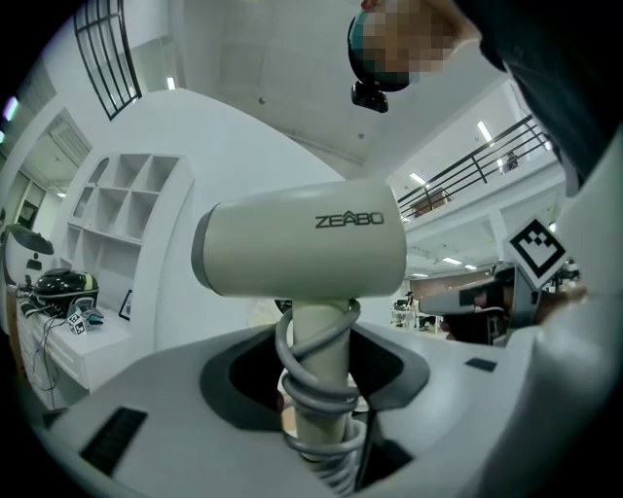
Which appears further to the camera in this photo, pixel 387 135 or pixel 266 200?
pixel 387 135

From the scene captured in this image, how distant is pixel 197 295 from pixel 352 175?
548.2 cm

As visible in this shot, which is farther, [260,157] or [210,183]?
[260,157]

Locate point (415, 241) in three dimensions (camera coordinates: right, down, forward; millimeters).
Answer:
(2202, -168, 2762)

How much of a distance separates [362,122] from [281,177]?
150.84 inches

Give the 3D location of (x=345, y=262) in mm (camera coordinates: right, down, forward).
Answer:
(18, 7, 77)

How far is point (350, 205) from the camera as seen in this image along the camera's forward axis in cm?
8.0

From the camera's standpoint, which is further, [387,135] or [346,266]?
[387,135]

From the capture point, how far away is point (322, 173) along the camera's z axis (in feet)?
4.484

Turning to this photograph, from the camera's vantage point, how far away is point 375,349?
69 millimetres

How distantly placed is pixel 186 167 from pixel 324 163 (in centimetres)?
125.3

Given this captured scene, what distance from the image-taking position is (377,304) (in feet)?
3.863

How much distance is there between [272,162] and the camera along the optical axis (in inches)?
47.10

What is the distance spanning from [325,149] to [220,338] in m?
5.243

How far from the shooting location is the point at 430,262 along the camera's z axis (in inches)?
156.40

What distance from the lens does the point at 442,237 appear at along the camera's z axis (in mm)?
2522

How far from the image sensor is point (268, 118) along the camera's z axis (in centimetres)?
329.0

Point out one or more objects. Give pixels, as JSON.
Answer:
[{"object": "grey cord", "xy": [317, 389]}]
